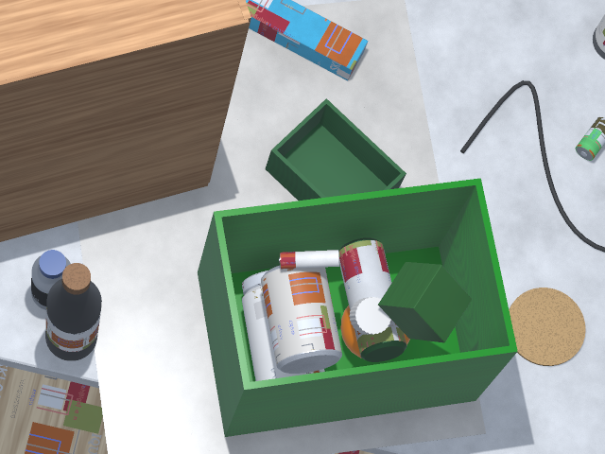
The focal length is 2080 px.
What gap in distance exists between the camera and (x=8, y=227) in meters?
2.395

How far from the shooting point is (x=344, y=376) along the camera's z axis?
2212 mm

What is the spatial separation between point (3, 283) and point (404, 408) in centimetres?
48.7

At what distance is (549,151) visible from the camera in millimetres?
2563

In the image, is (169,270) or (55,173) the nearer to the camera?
(55,173)

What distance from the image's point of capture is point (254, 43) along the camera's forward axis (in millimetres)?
2558

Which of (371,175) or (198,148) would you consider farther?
(371,175)

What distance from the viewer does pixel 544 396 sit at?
8.073ft

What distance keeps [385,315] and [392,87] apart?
0.388m

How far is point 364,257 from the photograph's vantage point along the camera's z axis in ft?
7.701

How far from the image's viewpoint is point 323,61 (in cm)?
254.1

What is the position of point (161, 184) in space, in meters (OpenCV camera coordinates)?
(-0.165, -0.049, 2.430)

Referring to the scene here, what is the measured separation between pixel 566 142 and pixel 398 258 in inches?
10.53

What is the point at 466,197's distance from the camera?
7.654 ft

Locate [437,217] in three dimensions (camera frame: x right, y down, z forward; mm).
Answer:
(154, -11, 2385)

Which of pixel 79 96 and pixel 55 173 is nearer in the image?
pixel 79 96

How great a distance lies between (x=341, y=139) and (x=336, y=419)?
0.346m
